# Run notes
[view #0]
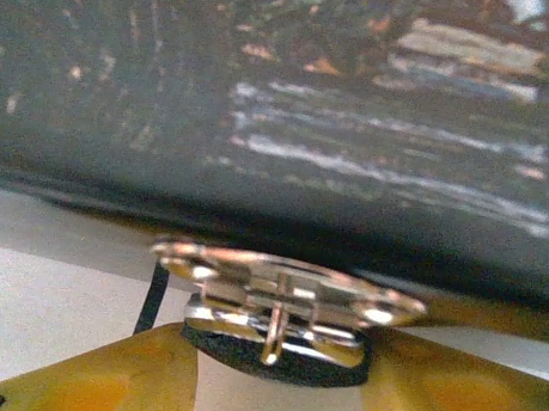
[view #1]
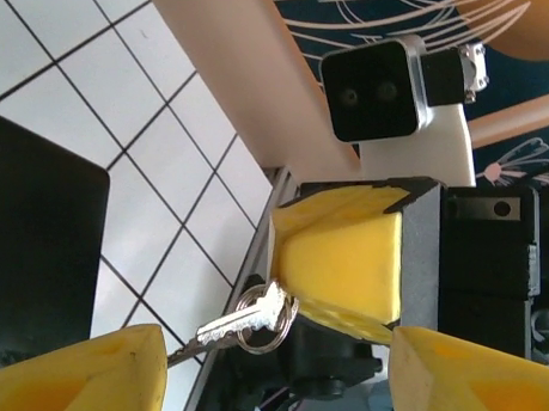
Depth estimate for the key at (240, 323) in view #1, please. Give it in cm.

Measured from the camera, the key at (240, 323) in view #1 is 13.8 cm away.

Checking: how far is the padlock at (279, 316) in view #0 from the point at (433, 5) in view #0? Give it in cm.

The actual distance between the padlock at (279, 316) in view #0 and the point at (433, 5) in view #0 is close to 4.8 cm.

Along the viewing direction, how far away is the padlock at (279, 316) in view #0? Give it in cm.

Relative to the camera, the padlock at (279, 316) in view #0 sits at a depth of 7.0 cm.

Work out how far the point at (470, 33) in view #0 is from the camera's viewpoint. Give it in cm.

Measured from the camera, the point at (470, 33) in view #0 is 5.9 cm away.

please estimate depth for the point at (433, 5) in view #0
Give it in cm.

The camera sees the point at (433, 5) in view #0 at a depth of 6.0 cm.

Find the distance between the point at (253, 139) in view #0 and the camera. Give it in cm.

From the lens, the point at (253, 139) in view #0 is about 5.8 cm away.

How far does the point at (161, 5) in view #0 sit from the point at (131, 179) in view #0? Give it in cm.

The actual distance between the point at (131, 179) in view #0 and the point at (161, 5) in view #0 is close to 2.3 cm.

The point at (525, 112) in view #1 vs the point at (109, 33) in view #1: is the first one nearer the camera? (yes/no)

no

